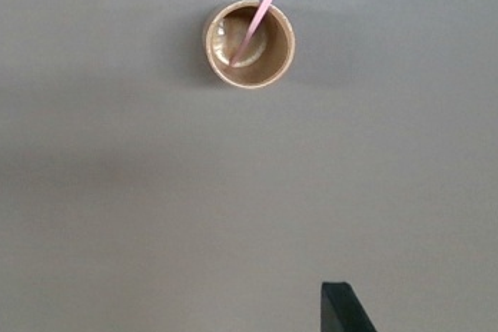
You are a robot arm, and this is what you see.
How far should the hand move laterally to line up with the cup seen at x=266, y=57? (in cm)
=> Best guess: 9.0 cm to the right.
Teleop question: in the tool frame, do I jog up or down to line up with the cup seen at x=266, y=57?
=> It's up in the gripper's frame.
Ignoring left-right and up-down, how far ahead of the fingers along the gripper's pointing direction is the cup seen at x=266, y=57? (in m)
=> About 0.428 m along the axis.
